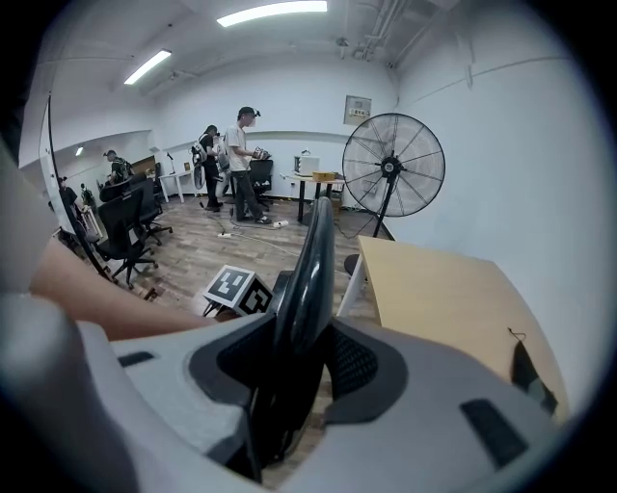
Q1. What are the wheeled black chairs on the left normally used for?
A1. Sitting at a desk

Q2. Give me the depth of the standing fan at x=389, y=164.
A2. approximately 0.87 m

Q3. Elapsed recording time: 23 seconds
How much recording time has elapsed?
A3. The elapsed recording time is 23 seconds.

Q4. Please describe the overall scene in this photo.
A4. This is a wide, fisheye view of an indoor workspace with white walls and a wood-look floor. A few people are standing in the back, with office chairs, desks and a large fan around the room. Parts of a gripper fill the foreground, along with a cube that has black and white markers on it.

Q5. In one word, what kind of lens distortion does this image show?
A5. Fisheye

